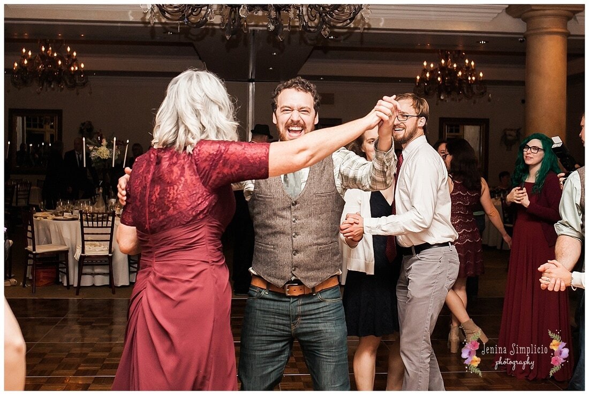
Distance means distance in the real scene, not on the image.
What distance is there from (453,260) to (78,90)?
12.8m

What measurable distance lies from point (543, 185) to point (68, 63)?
26.1ft

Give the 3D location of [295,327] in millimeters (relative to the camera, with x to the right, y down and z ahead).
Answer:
(5, 474, 2178)

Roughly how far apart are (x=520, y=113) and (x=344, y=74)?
5037mm

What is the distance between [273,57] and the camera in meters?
8.41

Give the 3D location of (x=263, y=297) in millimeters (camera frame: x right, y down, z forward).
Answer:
(-113, 369, 2201)

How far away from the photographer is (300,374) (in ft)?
12.6

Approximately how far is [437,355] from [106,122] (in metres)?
11.7

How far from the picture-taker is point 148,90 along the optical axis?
46.4 ft

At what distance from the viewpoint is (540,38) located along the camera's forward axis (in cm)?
712

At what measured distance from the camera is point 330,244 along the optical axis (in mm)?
2211

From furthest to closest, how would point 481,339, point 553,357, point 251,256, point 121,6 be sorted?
point 121,6
point 251,256
point 481,339
point 553,357

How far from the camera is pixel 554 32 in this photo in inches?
279

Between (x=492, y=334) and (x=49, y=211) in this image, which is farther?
(x=49, y=211)

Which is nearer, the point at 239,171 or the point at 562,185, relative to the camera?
the point at 239,171

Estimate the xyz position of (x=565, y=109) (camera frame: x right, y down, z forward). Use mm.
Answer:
(3260, -1054, 7215)

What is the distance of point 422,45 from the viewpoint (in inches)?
348

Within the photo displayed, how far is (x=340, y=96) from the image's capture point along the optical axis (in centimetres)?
1447

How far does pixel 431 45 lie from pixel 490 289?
156 inches

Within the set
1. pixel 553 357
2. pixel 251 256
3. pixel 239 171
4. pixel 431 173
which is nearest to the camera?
pixel 239 171

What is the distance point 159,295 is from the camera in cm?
180

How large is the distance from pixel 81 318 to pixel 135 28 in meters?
4.17

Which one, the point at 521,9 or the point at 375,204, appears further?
the point at 521,9
